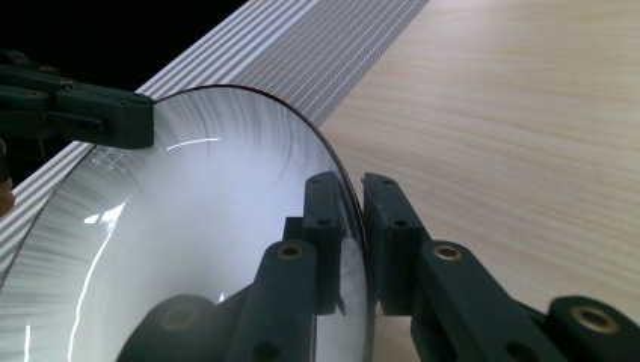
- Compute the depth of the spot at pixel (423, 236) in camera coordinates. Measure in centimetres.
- 7.7 cm
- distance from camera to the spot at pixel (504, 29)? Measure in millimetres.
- 259 mm
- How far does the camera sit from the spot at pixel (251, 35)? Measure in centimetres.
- 41.6 cm
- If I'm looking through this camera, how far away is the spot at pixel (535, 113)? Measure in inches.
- 7.8 in
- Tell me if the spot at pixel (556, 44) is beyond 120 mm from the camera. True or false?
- True
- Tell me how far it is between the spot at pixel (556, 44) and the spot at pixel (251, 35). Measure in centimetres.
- 32.7 cm
